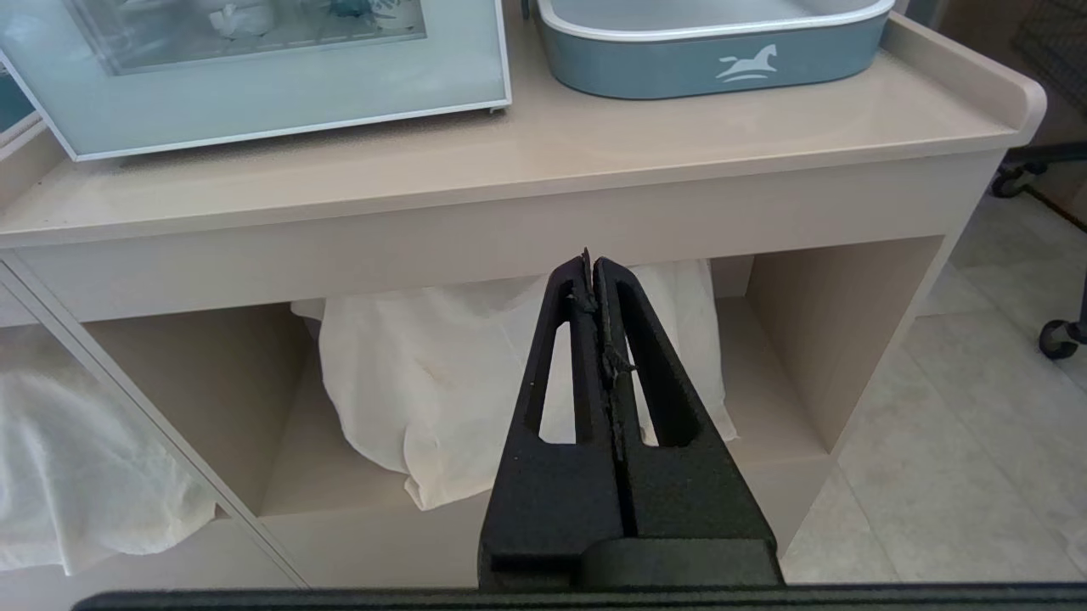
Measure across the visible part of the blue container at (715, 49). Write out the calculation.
Real span ~ 31.3 cm
Opposite edges: (546, 49), (877, 49)
Span in pixels = 877 - 546 = 331 px
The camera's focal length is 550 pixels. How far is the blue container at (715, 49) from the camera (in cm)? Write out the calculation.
Depth = focal length * real span / span in pixels = 550 * 31.3 / 331 = 52.0 cm
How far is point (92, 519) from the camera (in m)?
0.743
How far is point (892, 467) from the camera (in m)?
1.164
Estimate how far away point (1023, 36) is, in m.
1.474
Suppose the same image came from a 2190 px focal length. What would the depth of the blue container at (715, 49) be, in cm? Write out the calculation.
Depth = focal length * real span / span in pixels = 2190 * 31.3 / 331 = 207.1 cm
